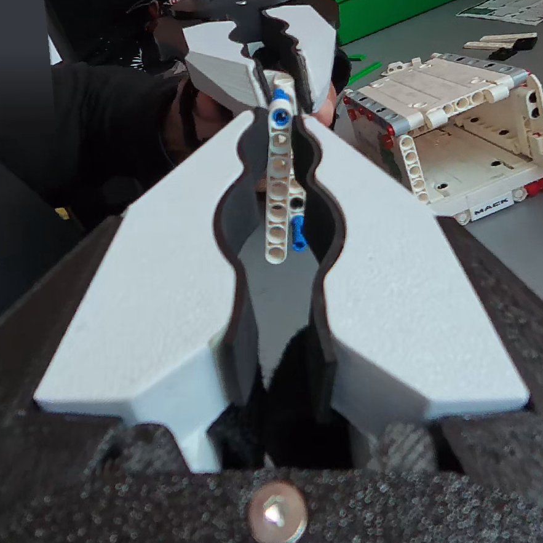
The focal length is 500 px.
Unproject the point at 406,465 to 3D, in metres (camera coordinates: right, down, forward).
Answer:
(0.016, 0.021, 0.062)

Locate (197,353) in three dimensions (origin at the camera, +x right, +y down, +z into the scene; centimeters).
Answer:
(-1.0, 1.0, 7.3)

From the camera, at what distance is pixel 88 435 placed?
0.067m

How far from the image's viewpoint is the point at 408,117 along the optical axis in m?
0.229

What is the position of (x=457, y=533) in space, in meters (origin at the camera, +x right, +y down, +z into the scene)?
(0.018, 0.024, 0.054)

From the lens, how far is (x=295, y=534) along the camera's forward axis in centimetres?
5.6

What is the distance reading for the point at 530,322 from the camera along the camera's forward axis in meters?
0.076

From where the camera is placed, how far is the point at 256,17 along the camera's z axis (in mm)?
237

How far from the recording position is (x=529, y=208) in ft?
0.814

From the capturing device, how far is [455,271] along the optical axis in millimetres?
84

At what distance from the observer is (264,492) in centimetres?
5.8

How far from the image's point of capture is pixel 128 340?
0.248 feet
